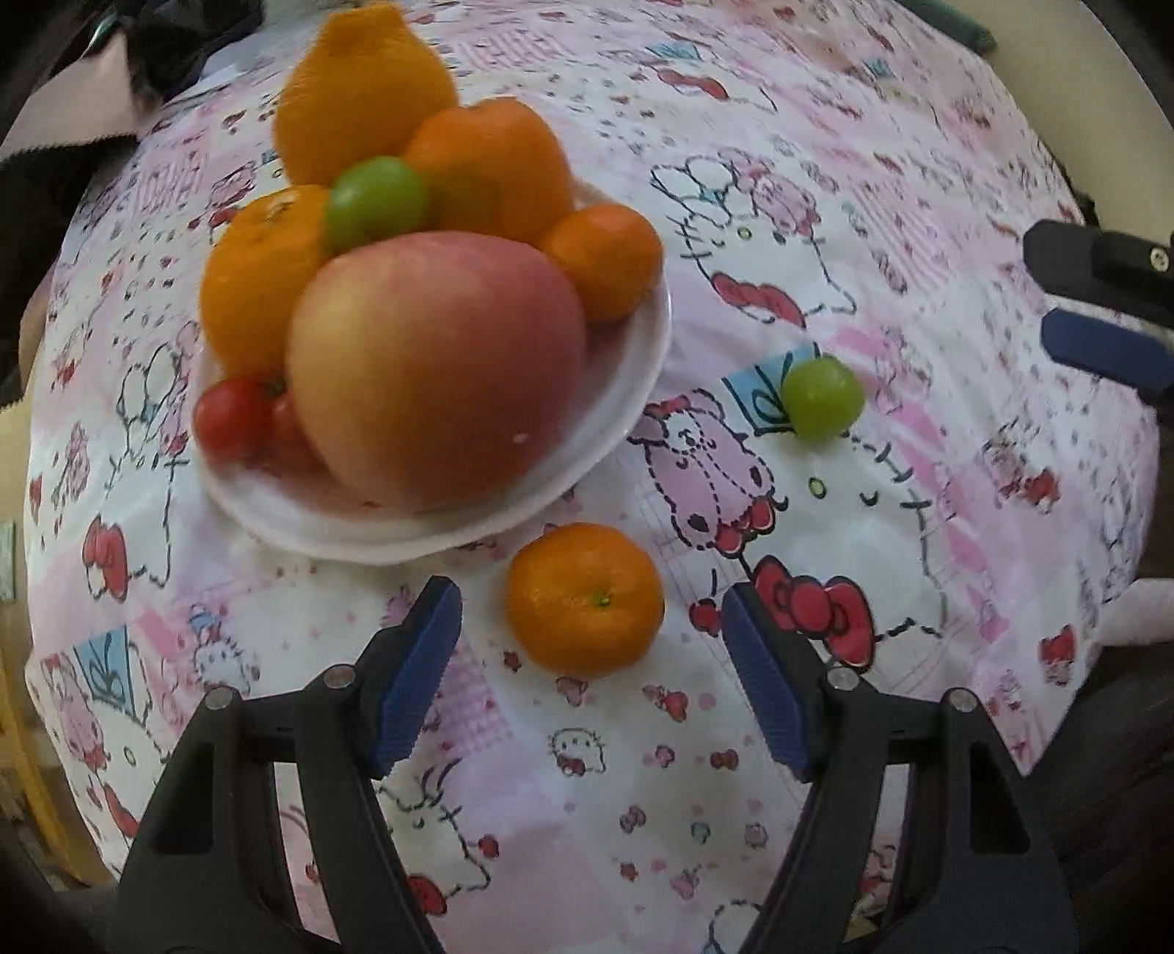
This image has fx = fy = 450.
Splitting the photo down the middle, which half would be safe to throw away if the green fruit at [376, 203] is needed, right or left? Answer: Right.
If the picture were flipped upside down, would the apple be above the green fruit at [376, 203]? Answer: Yes.
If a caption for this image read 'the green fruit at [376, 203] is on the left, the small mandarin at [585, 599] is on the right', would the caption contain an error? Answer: No.
